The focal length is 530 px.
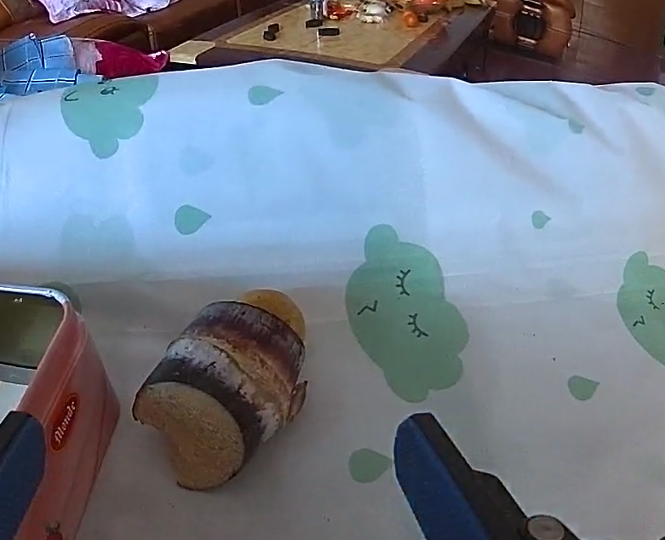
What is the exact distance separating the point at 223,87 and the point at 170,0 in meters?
2.39

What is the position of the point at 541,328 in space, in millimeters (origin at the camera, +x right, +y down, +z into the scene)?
(84, 22, 196)

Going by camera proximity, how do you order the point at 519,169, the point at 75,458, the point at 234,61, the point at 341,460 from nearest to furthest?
the point at 75,458
the point at 341,460
the point at 519,169
the point at 234,61

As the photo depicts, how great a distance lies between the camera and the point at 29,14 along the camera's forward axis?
179.4cm

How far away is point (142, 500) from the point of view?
138 millimetres

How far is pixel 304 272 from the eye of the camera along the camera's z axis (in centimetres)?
20.2

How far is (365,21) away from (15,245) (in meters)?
1.66

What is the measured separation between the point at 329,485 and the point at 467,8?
7.165ft

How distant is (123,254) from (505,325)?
0.15m

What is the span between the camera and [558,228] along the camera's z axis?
20.8cm

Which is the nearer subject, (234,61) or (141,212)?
(141,212)

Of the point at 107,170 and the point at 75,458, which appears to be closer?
the point at 75,458

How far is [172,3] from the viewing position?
2.17m

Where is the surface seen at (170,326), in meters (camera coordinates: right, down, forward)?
(-0.059, 0.021, 0.186)

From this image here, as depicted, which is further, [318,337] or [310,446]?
[318,337]

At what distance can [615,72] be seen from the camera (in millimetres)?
2945

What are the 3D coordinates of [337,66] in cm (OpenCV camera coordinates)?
(3.0, -52.5, 129.6)

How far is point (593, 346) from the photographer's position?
19.0cm

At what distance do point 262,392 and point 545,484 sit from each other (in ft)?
0.31

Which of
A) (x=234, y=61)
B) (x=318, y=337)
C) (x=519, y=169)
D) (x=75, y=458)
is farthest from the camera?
(x=234, y=61)

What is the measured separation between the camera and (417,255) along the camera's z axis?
0.682 ft

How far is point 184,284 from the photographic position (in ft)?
0.64

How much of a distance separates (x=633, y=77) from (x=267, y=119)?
11.939 ft
